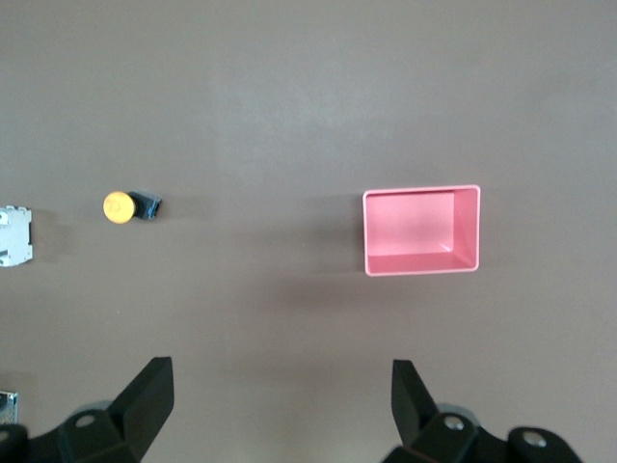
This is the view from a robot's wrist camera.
Aiming the tool tip at the pink bin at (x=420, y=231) without moving forward requires seventeen centimetres right and two centimetres up.
Aiming the tool tip at the yellow button without moving forward requires twenty-two centimetres left and six centimetres up.
Projected onto the approach axis, the distance from the fingertips to the yellow button comes to thirty-one centimetres.
